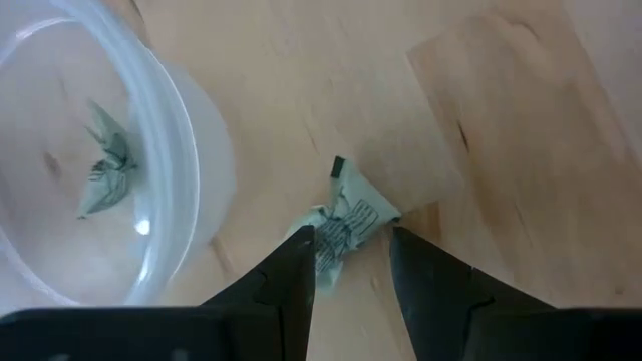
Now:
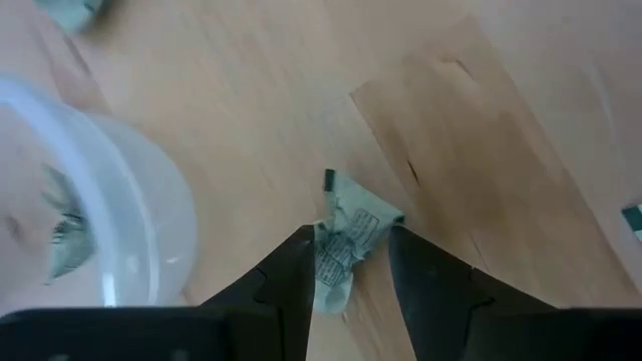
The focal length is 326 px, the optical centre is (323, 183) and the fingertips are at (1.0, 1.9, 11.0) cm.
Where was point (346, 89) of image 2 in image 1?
[404, 47]
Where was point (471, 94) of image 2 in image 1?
[536, 60]
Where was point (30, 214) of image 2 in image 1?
[68, 150]
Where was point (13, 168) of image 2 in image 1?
[57, 103]
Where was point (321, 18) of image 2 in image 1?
out of view
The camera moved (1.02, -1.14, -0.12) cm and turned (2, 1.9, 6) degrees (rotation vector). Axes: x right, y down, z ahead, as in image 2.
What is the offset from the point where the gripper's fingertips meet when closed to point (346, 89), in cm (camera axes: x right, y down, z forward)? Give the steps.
Match in image 1: (404, 47)
Lens distortion: small
With the camera's turn undone = (404, 47) rotated by (-2, -1.9, -6) degrees = (378, 54)
Shift in y = 54 − 89 = -35 px
Pixels from centre = 54 − 183 = -129 px
Depth = (focal length × move down − pixels from centre × move ahead) / shift = (326 × (-1.14) − (-129) × (-0.12)) / (-35) = (-371.64 − 15.48) / (-35) = -387.12 / (-35) = 11.1 cm
Right of the camera = (x − centre x) × depth / focal length = (346 − 323) × 11.1 / 326 = 0.8 cm
Down from the camera = (y − centre y) × depth / focal length = (89 − 183) × 11.1 / 326 = -3.2 cm
Offset = (right, down, depth) − fingertips = (0.8, -3.2, 11.1) − (1.0, 1.9, 11.0) = (-0.2, -5.1, 0.1) cm
Between the fingers? no
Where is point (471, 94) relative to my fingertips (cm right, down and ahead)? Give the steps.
Match in image 1: (536, 60)
Lens distortion: small
With the camera's turn undone = (536, 60) rotated by (-2, -1.9, -6) degrees = (505, 55)
Shift in y = 55 − 94 = -39 px
Pixels from centre = 55 − 183 = -128 px
Depth = (focal length × move down − pixels from centre × move ahead) / shift = (326 × (-1.14) − (-128) × (-0.12)) / (-39) = (-371.64 − 15.36) / (-39) = -387 / (-39) = 9.9 cm
Right of the camera = (x − centre x) × depth / focal length = (471 − 323) × 9.9 / 326 = 4.5 cm
Down from the camera = (y − centre y) × depth / focal length = (94 − 183) × 9.9 / 326 = -2.7 cm
Offset = (right, down, depth) − fingertips = (4.5, -2.7, 9.9) − (1.0, 1.9, 11.0) = (3.5, -4.6, -1.1) cm
Between the fingers? no
